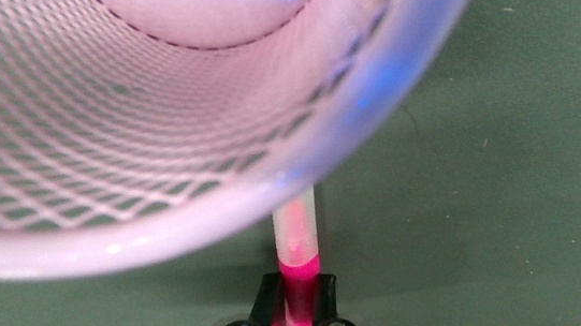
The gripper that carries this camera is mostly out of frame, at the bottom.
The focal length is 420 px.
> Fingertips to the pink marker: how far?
4.5cm, roughly.
